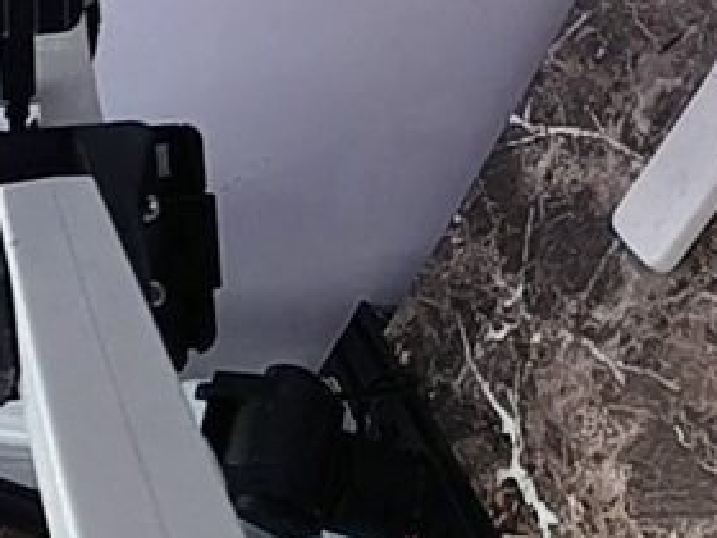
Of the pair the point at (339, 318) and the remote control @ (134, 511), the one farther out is the point at (339, 318).
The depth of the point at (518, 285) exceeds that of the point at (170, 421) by 449 mm.
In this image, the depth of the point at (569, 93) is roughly 579 mm.
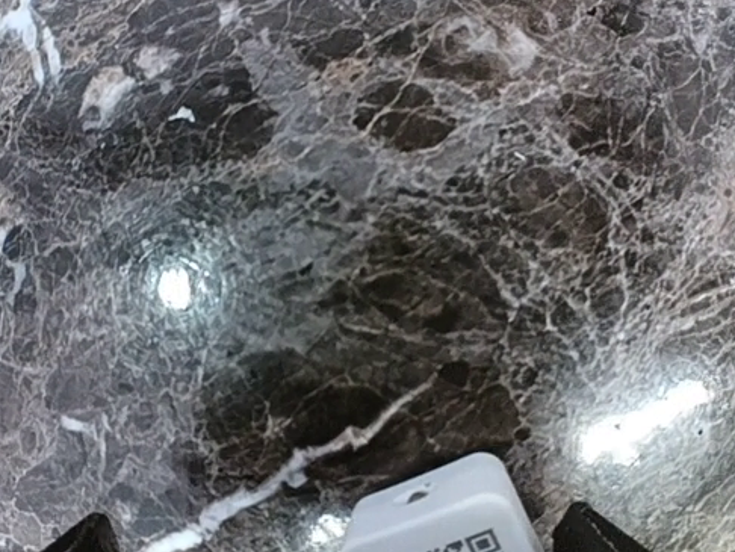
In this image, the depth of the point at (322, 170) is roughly 104 mm.
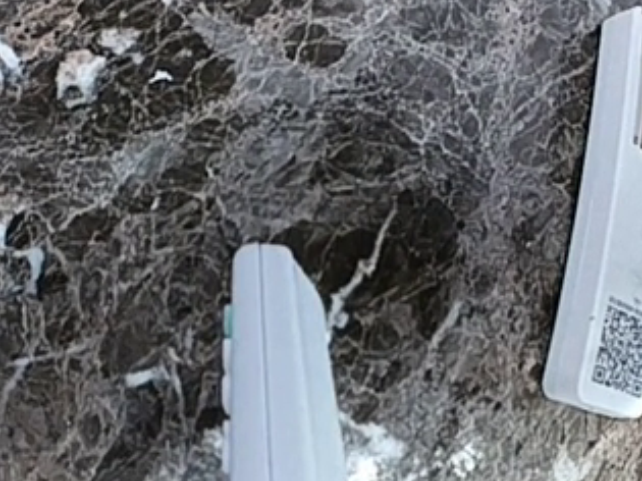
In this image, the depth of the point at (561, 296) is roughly 231 mm.
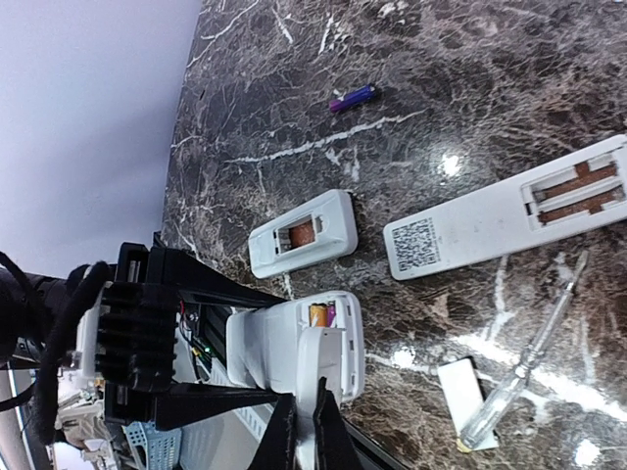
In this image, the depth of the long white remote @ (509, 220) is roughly 141 mm.
